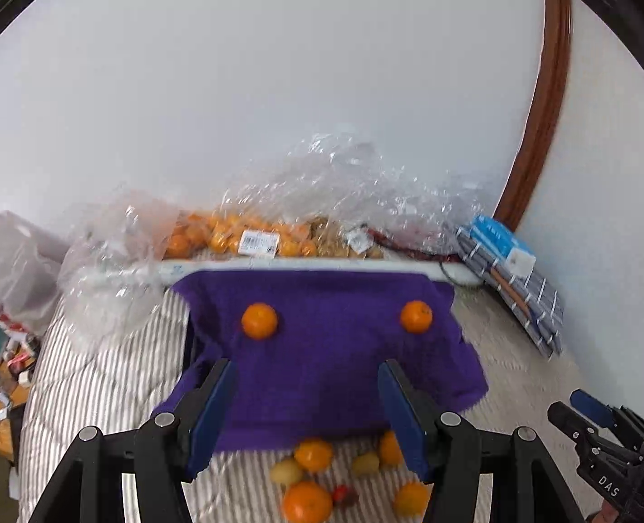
1. Find a purple cloth and give the pixel.
(326, 364)
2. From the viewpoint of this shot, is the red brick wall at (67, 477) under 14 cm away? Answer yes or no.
not in this picture
3. For the log: distance between point (263, 204) and the striped bedding at (108, 386)? [cm] Number only.
34.4
4. Is point (517, 183) farther from the camera than point (403, 340), or is it the other way around?
point (517, 183)
5. how far away is point (372, 110) from the camera in this shot
[cm] Number only.
43.7
